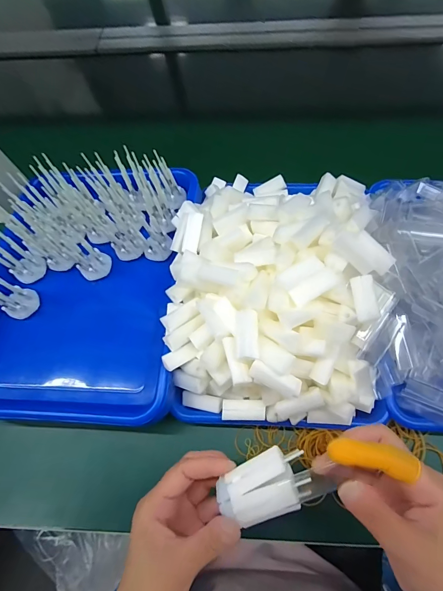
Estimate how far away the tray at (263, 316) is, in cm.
34.9
